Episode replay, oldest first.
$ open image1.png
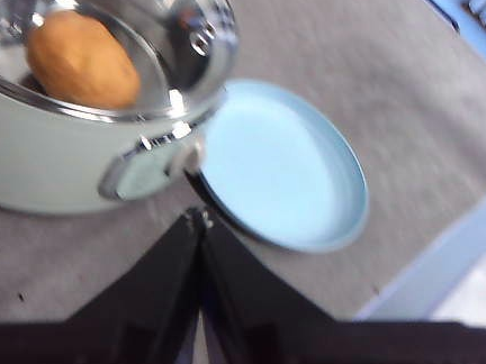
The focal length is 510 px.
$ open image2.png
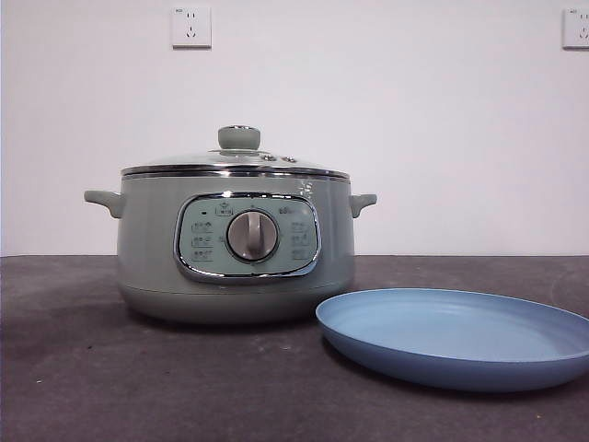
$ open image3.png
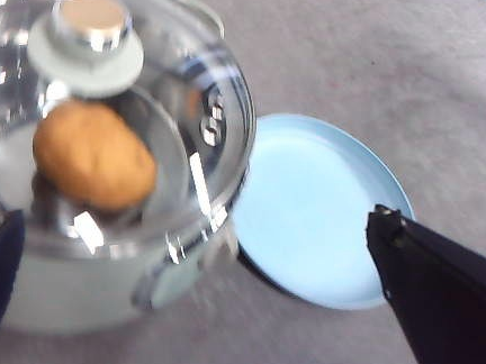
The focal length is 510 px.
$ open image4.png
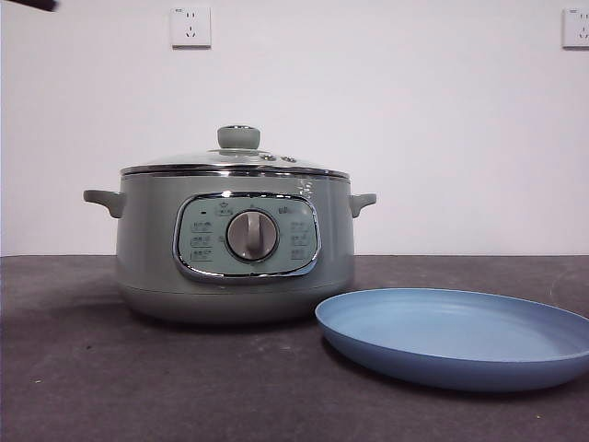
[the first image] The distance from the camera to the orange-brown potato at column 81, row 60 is 36.1cm.
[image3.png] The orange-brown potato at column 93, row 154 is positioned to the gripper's left.
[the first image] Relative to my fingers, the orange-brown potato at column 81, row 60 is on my left.
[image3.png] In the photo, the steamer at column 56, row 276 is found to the left of the gripper.
